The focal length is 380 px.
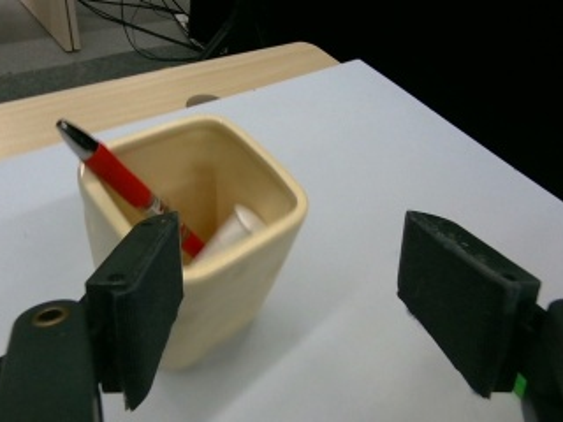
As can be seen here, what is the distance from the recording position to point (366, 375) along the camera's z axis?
0.251 meters

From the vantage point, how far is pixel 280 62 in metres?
0.540

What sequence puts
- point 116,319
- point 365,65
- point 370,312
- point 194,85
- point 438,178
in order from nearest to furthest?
point 116,319 → point 370,312 → point 438,178 → point 194,85 → point 365,65

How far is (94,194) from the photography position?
5.94 inches

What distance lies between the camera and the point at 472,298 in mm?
76

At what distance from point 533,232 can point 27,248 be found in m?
0.445

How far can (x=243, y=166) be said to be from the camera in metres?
0.204

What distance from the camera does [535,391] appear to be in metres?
0.066

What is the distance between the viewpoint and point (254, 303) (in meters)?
0.219

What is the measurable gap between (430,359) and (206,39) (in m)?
1.762

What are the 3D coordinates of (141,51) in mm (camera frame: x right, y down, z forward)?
(-656, -746, 1749)

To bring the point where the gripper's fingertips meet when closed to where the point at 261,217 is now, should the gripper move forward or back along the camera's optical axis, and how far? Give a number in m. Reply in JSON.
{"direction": "forward", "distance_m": 0.099}

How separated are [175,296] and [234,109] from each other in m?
0.335

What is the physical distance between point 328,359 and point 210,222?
11.8cm

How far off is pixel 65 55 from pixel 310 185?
169.5cm

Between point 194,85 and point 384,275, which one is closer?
point 384,275

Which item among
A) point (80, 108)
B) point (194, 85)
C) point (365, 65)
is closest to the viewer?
point (80, 108)

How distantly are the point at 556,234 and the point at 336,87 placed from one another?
0.948 ft

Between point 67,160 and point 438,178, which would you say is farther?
point 438,178

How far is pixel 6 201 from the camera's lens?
263 millimetres

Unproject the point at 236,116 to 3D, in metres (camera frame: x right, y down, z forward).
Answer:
(-0.047, -0.098, 0.395)

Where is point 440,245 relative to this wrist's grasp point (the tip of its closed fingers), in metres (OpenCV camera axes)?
(0.031, 0.000, -0.029)

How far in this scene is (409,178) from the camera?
399 mm

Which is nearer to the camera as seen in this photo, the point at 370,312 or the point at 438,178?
the point at 370,312

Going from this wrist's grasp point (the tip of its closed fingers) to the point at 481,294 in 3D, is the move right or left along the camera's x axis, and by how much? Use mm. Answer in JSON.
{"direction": "right", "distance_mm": 34}

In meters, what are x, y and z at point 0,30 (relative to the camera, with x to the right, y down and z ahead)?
(-1.229, -0.791, 1.593)

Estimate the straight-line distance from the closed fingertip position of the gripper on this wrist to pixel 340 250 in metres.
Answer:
0.206
